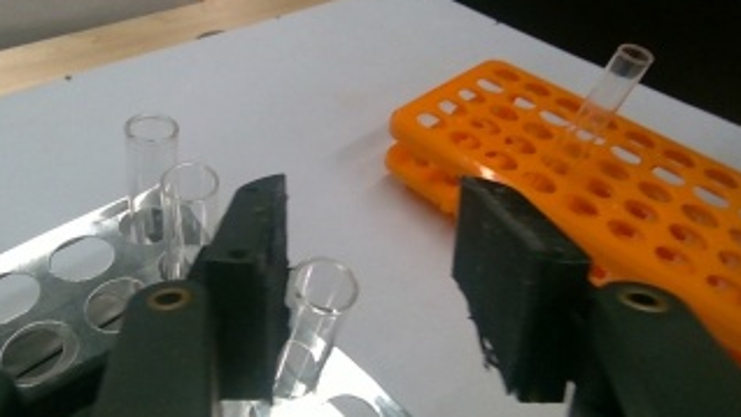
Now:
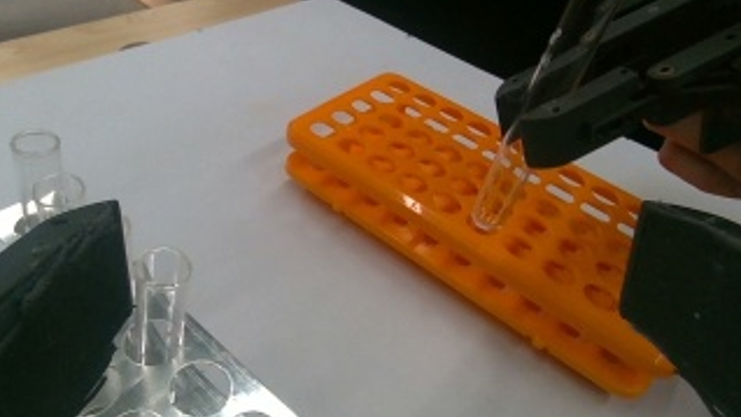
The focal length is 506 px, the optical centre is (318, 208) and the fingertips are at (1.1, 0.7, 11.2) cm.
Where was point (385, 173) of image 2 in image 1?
[506, 170]
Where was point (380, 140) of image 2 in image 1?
[495, 134]
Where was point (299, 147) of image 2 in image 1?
[403, 139]
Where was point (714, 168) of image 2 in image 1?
out of view
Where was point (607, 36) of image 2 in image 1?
out of view
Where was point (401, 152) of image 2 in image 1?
[520, 148]
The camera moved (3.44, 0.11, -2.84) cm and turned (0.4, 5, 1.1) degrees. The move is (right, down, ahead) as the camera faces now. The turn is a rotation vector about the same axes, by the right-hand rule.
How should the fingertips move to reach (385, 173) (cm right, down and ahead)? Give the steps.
Same point in image 1: (506, 170)
Lens distortion: small
Without the rotation = (506, 170) rotated by (-0.4, -5, -1.1) degrees = (456, 171)
Parallax in x = 456 - 385 = 71 px
Pixels from centre = 456 - 318 = 138 px
Depth = (focal length * move right - pixels from centre * move ahead) / parallax = (506 * 3.44 - 138 * (-2.84)) / 71 = (1740.64 - (-391.92)) / 71 = 2132.56 / 71 = 30.0 cm
Right of the camera = (x - centre x) * depth / focal length = (385 - 318) * 30.0 / 506 = 4.0 cm
Down from the camera = (y - centre y) * depth / focal length = (173 - 208) * 30.0 / 506 = -2.1 cm
Offset = (right, down, depth) - fingertips = (4.0, -2.1, 30.0) - (1.1, 0.7, 11.2) = (2.9, -2.8, 18.8) cm
Between the fingers? no
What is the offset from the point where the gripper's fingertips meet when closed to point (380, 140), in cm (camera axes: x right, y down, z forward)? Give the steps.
Same point in image 1: (495, 134)
Lens distortion: small
Without the rotation = (495, 134) rotated by (-0.4, -5, -1.1) degrees = (445, 137)
Parallax in x = 445 - 380 = 65 px
Pixels from centre = 445 - 318 = 127 px
Depth = (focal length * move right - pixels from centre * move ahead) / parallax = (506 * 3.44 - 127 * (-2.84)) / 65 = (1740.64 - (-360.68)) / 65 = 2101.32 / 65 = 32.3 cm
Right of the camera = (x - centre x) * depth / focal length = (380 - 318) * 32.3 / 506 = 4.0 cm
Down from the camera = (y - centre y) * depth / focal length = (140 - 208) * 32.3 / 506 = -4.3 cm
Offset = (right, down, depth) - fingertips = (4.0, -4.3, 32.3) - (1.1, 0.7, 11.2) = (2.9, -5.0, 21.1) cm
Between the fingers? no
